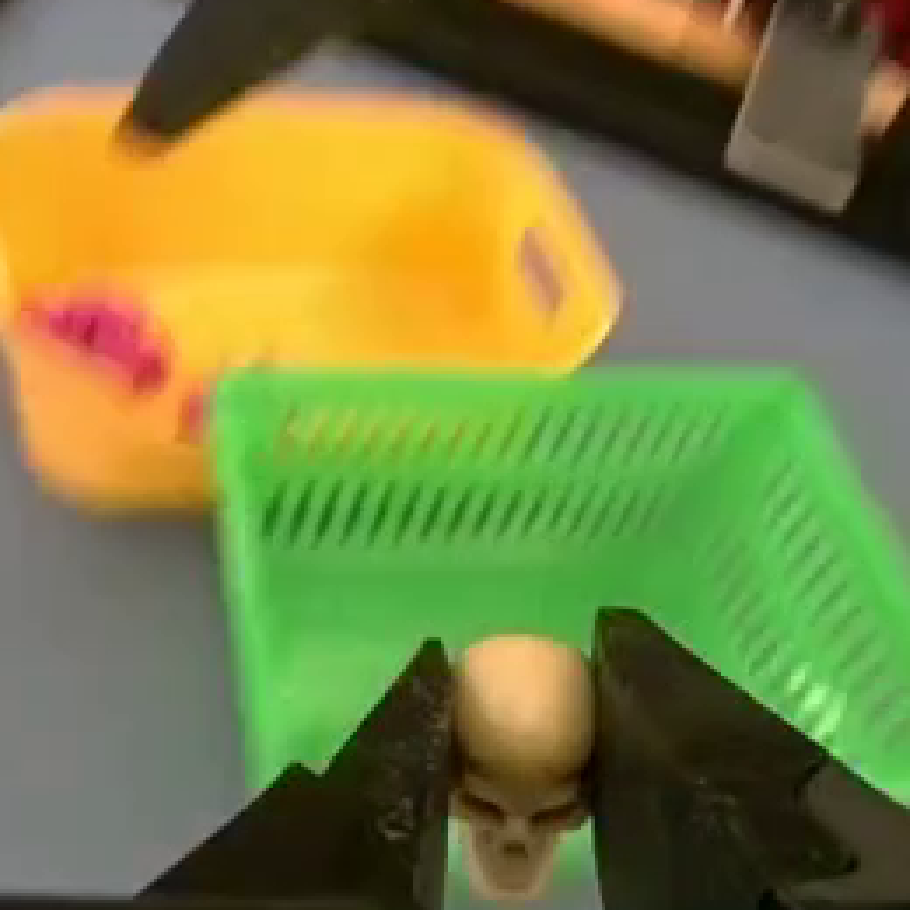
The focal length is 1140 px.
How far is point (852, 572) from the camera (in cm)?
26.2
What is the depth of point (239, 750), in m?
0.252
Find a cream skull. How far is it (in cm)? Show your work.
Location: (523, 705)
Opposite edges: (523, 635), (523, 897)
Apparent span = 897 - 635 = 262 px
True span ~ 2.3 cm
Depth = focal length * true span / apparent span = 1140 * 2.3 / 262 = 10.0 cm
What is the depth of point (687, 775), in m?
0.072
